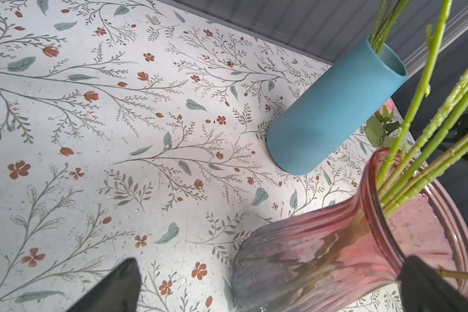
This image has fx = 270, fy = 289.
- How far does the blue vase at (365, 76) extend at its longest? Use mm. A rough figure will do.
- Roughly 222 mm at its longest.
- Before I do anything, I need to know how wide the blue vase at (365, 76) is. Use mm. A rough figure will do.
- Best guess: 83 mm.
